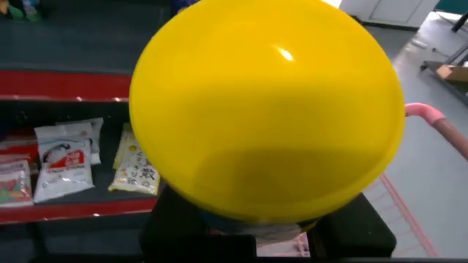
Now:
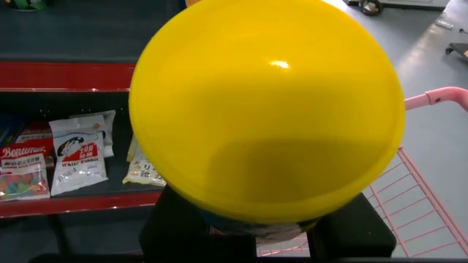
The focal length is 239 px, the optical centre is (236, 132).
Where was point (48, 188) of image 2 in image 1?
[31, 195]
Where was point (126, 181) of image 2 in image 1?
[112, 188]
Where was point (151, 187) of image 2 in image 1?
[136, 194]
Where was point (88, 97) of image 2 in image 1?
[76, 105]
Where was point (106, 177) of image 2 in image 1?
[92, 185]
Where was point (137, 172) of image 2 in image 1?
[123, 179]
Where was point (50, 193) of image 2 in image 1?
[33, 200]
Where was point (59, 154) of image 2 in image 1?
[44, 161]
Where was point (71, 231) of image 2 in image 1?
[52, 241]
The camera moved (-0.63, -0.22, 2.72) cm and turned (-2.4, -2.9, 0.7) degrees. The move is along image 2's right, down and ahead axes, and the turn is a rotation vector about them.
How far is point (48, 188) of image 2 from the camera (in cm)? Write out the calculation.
Same point in image 1: (31, 195)
Lens distortion: too large to triangulate
Depth by eye ≈ 60.6 cm
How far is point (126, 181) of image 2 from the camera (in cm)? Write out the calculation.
Same point in image 1: (112, 188)
Lens distortion: small
Without the rotation = (112, 188) rotated by (2.4, 2.9, -0.7) degrees = (129, 178)
Disparity in x = 129 − 126 = 3 px, too small to triangulate
Depth by eye ≈ 63.0 cm
